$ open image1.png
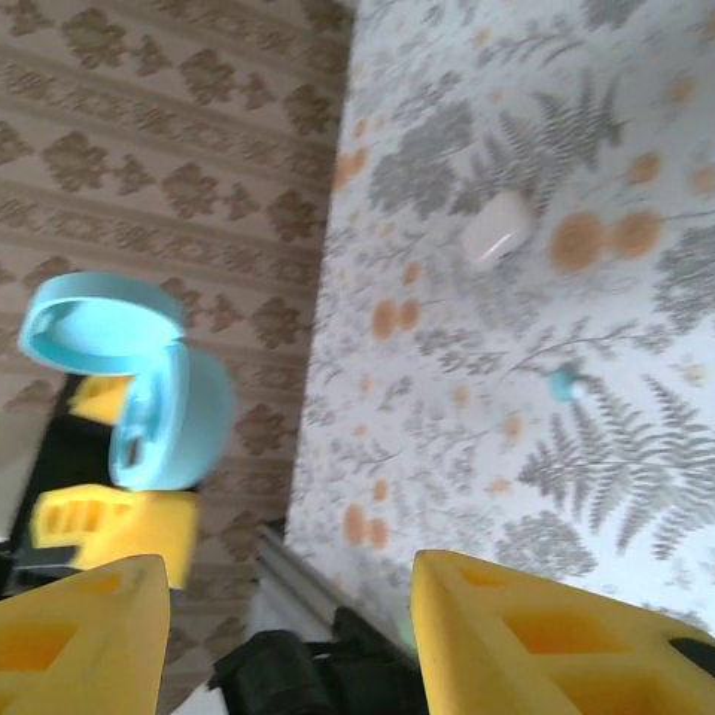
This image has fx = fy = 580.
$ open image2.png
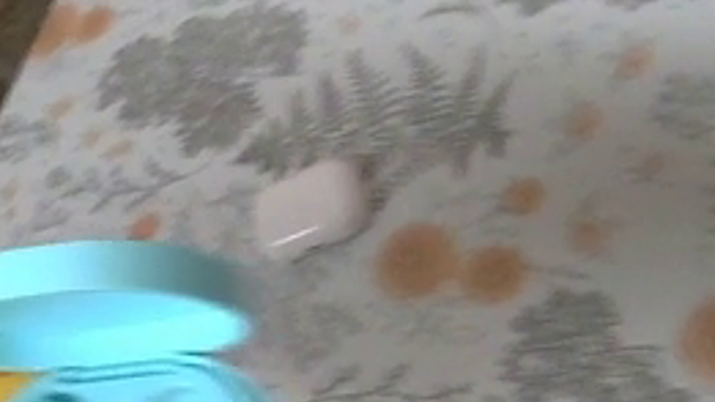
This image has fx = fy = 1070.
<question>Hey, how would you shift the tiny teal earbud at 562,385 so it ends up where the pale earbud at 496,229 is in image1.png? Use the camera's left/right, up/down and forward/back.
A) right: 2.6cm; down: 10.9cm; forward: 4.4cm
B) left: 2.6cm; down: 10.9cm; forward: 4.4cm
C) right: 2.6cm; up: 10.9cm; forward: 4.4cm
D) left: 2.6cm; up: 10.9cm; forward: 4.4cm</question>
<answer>D</answer>
